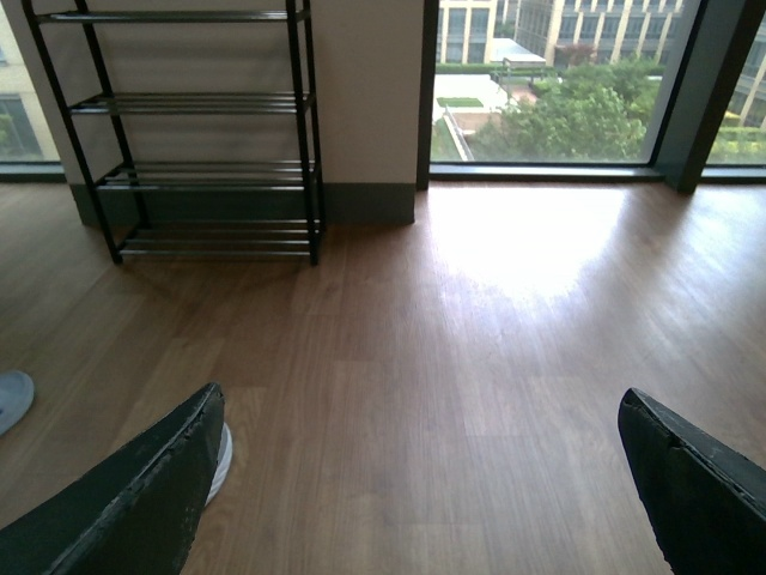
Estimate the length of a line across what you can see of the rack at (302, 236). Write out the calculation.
Real size: about 55.1 cm
Opposite edges: (67, 132), (317, 132)
Apparent size = 317 - 67 = 250 px
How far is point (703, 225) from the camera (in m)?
1.375
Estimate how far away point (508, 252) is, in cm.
120.9
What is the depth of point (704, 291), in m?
1.068
